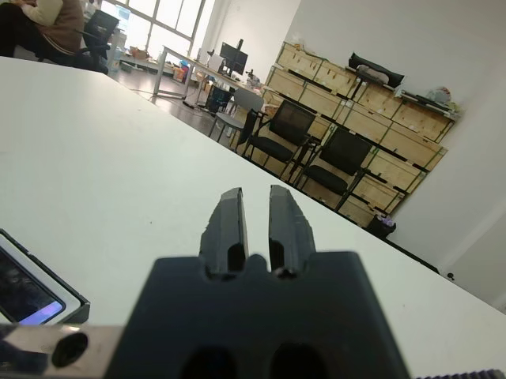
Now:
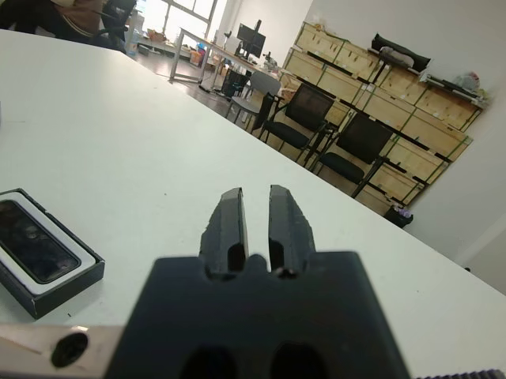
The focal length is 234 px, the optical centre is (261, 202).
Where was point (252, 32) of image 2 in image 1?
[235, 51]
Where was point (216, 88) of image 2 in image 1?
[200, 103]
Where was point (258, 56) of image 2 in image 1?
[240, 73]
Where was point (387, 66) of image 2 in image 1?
[364, 83]
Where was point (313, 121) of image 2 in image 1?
[296, 136]
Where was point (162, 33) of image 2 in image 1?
[145, 50]
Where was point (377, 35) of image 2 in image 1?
[353, 54]
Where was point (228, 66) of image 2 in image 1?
[211, 83]
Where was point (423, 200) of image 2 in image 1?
[404, 208]
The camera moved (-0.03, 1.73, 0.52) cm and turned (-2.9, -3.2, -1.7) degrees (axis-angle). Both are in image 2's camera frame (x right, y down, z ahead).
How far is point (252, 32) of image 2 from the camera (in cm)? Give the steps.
In image 1: (235, 51)
Lens distortion: small
With the camera's turn undone = (235, 51) rotated by (2.9, 3.2, 1.7) degrees = (252, 34)
Shift in y = 34 - 32 = 2 px, too small to triangulate
Depth ≈ 381.9 cm
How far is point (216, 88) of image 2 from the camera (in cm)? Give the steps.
In image 1: (200, 103)
Lens distortion: small
With the camera's turn undone = (200, 103) rotated by (2.9, 3.2, 1.7) degrees = (216, 88)
Shift in x = 216 - 216 = 0 px, too small to triangulate
Depth ≈ 415.8 cm
